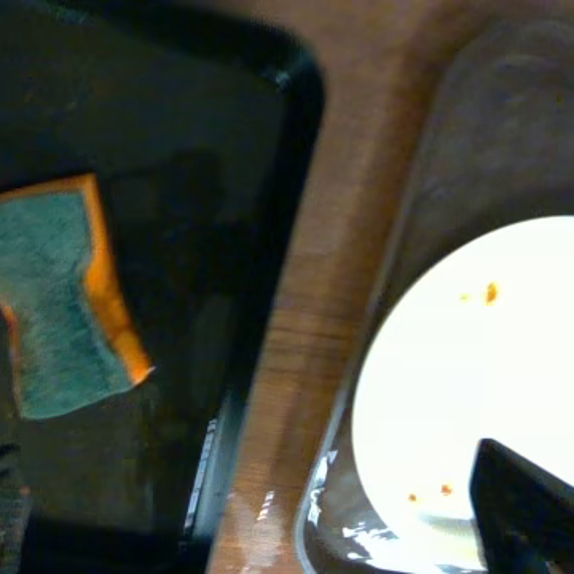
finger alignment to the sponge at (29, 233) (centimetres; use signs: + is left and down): (8.6, -0.3)
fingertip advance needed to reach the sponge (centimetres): 11.9
